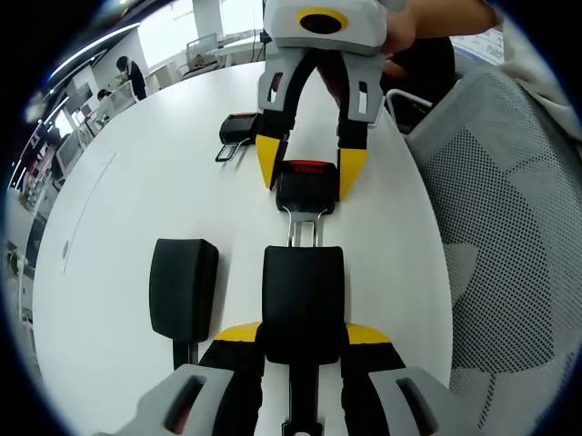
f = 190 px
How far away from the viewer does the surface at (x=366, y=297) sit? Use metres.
0.130 m.
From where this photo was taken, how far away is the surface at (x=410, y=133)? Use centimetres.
21.4 cm.
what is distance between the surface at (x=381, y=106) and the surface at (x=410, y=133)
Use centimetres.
14.1 cm.
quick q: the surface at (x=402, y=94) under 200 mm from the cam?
No.
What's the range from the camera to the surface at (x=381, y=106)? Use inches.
4.6 in.
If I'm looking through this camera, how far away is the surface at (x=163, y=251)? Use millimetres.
115 mm.
